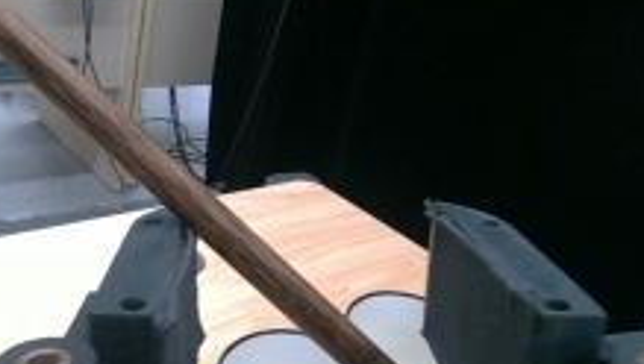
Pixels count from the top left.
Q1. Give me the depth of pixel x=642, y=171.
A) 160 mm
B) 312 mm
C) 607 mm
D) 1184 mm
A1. D

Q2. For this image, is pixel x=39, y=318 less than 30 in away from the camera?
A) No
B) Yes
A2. B

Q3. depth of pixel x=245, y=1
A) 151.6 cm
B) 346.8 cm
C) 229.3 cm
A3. A

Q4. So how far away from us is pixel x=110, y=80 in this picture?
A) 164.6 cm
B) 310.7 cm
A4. A

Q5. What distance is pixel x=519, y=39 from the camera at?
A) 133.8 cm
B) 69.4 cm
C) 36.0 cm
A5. A

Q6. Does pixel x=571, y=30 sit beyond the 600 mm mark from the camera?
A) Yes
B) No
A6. A

